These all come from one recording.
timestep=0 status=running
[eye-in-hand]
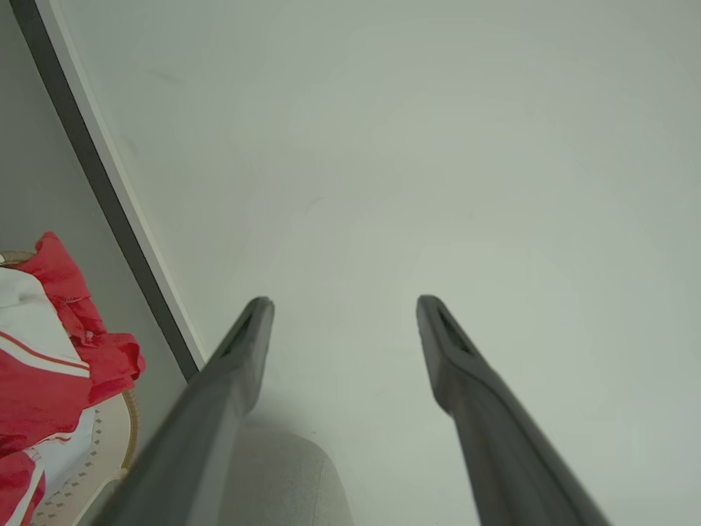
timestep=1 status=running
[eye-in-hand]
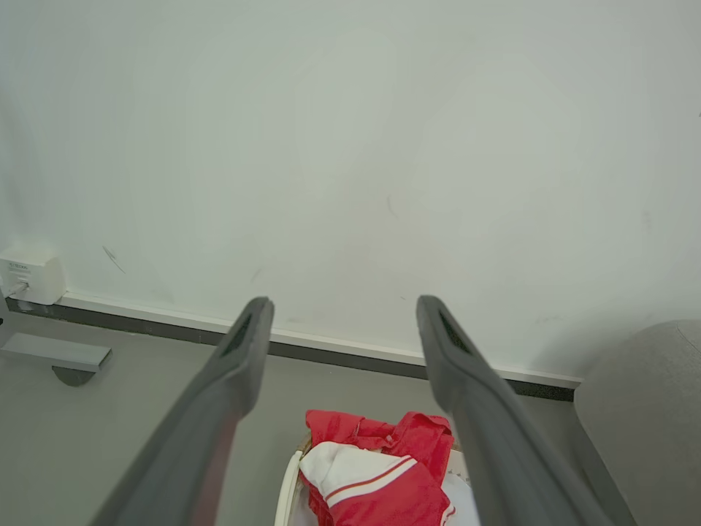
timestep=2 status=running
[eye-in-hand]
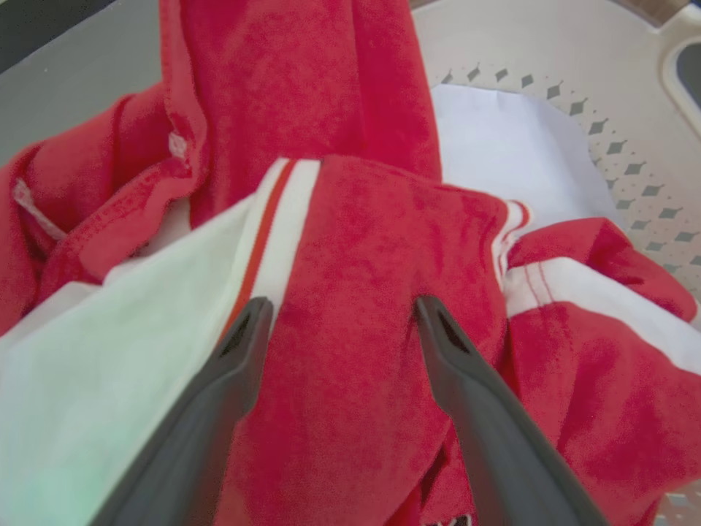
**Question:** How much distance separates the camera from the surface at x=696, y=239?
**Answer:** around 15.0 cm

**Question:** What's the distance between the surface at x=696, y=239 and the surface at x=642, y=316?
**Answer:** around 5.7 cm

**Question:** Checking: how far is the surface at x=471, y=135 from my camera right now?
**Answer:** around 18.5 cm

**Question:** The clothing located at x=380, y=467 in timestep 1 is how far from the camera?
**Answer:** around 42.3 cm

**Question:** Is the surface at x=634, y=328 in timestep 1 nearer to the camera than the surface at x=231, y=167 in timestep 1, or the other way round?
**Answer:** the surface at x=231, y=167 in timestep 1

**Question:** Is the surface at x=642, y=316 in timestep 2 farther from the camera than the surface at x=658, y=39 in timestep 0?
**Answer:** no

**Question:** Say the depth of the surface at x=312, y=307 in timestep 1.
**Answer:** around 69.4 cm

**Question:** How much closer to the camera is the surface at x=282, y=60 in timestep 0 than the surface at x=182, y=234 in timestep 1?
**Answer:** 13.1 cm

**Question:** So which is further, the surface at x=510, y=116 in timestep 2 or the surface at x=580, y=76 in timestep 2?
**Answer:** the surface at x=510, y=116 in timestep 2

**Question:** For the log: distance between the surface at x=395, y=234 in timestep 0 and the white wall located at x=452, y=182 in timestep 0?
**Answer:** around 11.7 cm

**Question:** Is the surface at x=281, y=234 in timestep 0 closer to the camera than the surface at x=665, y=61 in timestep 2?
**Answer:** no

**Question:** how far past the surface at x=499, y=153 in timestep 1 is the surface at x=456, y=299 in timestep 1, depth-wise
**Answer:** around 13.1 cm

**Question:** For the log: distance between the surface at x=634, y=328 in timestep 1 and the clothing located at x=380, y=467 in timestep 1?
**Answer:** around 62.2 cm

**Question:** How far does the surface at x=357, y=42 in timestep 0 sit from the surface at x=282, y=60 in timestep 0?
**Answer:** around 10.2 cm

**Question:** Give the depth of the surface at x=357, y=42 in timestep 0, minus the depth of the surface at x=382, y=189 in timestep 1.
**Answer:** -10.8 cm

